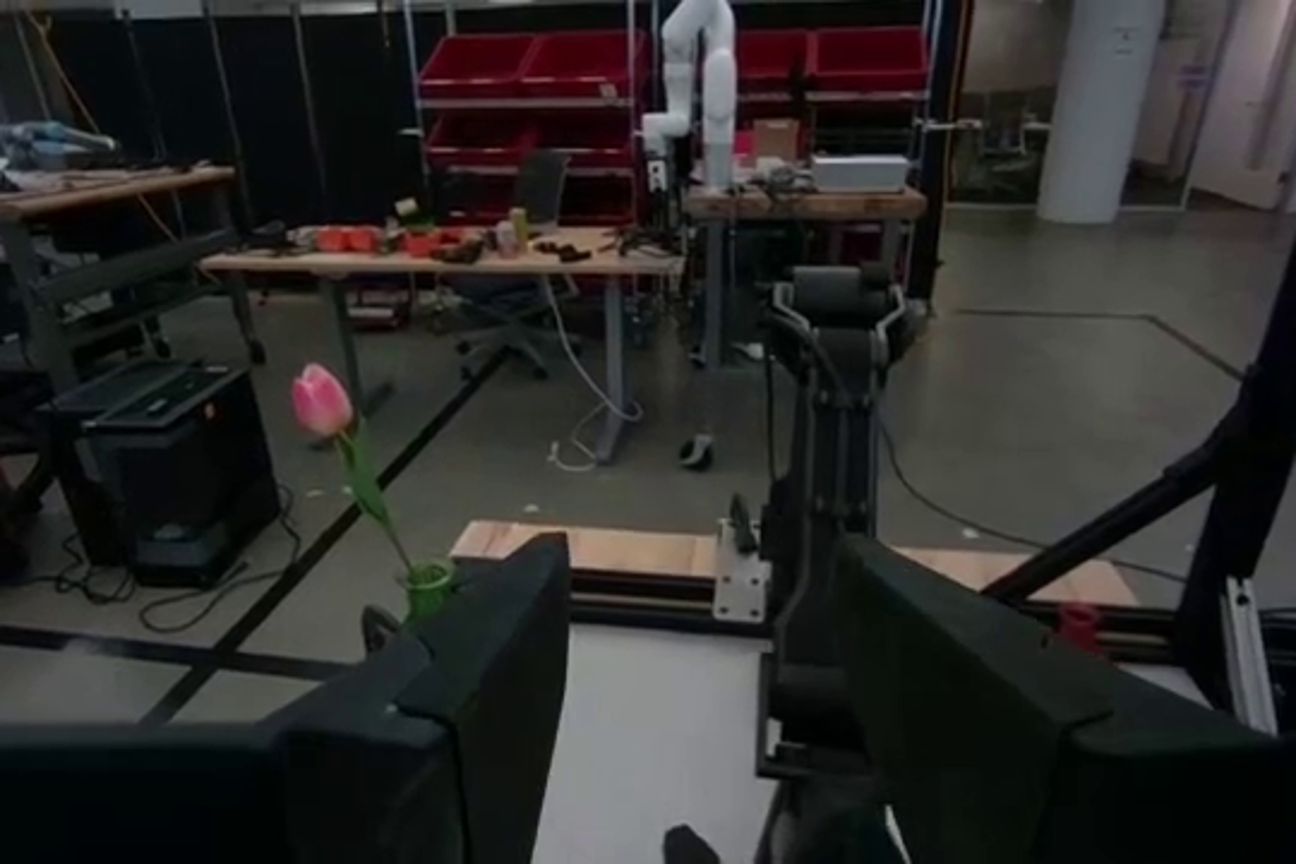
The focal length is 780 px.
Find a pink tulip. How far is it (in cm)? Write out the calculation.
Position in the image: (322, 404)
Opposite edges: (297, 380), (346, 429)
Size in the image = sqrt((346 - 297)^2 + (429 - 380)^2) = 69 px
True size ≈ 4.6 cm
Depth = focal length * true size / size in the image = 780 * 4.6 / 69 = 52.0 cm
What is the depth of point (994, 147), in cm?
541.2
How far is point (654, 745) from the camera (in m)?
0.655
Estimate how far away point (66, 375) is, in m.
3.056
